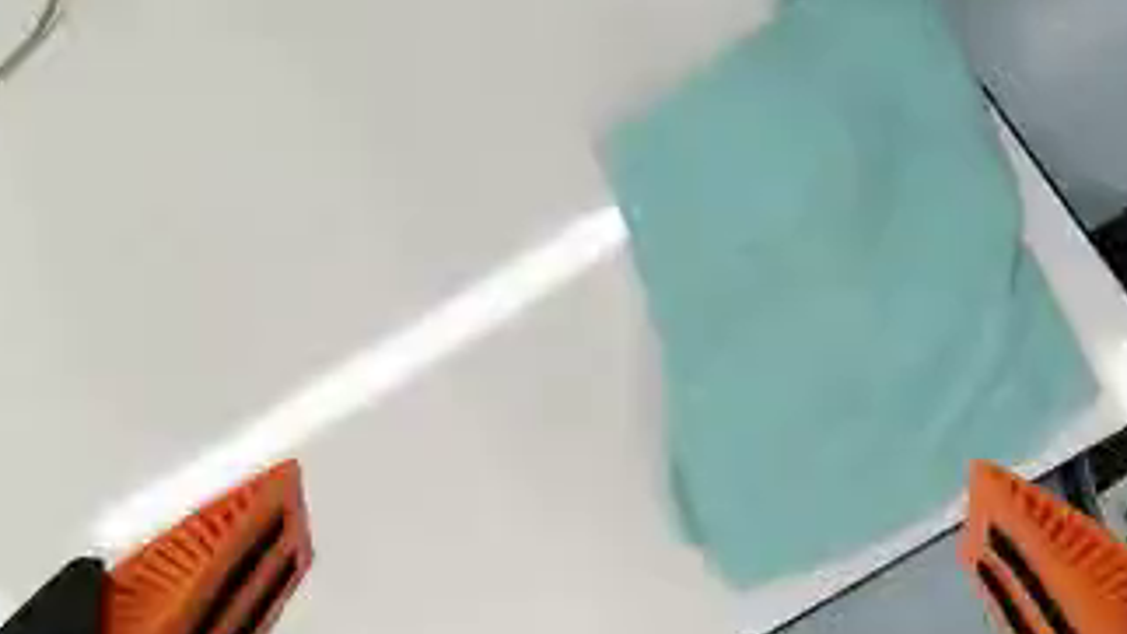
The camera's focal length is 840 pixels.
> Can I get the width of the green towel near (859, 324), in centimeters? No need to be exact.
17 centimeters
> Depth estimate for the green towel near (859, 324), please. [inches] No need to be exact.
14 inches
